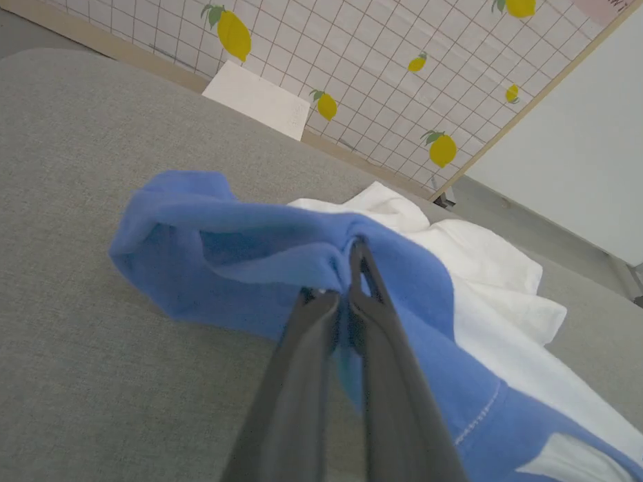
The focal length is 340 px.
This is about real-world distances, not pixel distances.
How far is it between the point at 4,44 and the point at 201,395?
3.237ft

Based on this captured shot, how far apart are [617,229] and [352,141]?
120.2 cm

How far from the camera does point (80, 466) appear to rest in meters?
0.162

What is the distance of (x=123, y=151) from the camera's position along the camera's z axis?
277 millimetres

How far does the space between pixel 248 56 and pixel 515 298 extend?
76.2cm

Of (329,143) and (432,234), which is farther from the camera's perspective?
(329,143)

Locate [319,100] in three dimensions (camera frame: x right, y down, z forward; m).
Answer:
(-0.005, -0.358, 0.851)

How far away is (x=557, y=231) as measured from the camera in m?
1.474

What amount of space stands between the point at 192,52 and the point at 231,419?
2.798ft

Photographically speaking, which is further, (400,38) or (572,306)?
(400,38)

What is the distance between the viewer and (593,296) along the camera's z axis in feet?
1.684

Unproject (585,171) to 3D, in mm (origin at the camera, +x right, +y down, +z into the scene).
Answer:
(918, -243, 1132)

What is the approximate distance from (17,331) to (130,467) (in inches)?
3.69

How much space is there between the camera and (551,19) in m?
0.652

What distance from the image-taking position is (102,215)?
238 mm

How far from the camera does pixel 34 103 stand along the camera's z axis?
0.883 feet

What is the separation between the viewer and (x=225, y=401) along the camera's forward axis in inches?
7.96

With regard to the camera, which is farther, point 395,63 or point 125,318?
point 395,63

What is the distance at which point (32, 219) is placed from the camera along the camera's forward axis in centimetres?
21.6

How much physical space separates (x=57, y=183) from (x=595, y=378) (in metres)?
0.560

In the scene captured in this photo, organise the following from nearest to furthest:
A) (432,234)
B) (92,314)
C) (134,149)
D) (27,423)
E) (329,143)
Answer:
1. (27,423)
2. (92,314)
3. (134,149)
4. (432,234)
5. (329,143)

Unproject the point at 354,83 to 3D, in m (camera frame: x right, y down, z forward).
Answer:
(0.080, -0.382, 0.808)

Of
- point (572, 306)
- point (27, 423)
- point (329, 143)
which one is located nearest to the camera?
point (27, 423)
